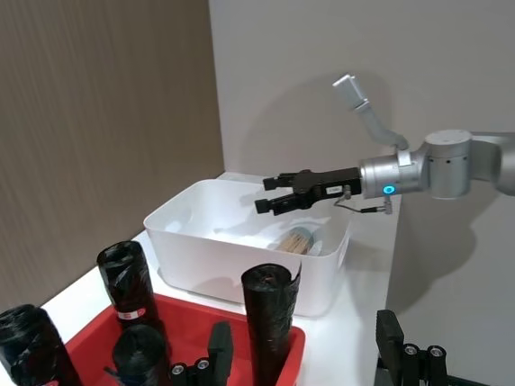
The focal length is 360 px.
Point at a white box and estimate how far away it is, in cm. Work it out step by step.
Location: (203, 247)
Opposite edges: (144, 221), (342, 261)
Apparent span = √((342 - 144)² + (261 - 221)²) = 202 px
Physical span ≈ 29.9 cm
Depth = focal length × physical span / apparent span = 360 × 29.9 / 202 = 53.3 cm
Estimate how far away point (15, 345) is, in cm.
28.0
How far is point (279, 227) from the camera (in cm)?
67.5
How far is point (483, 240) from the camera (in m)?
0.882
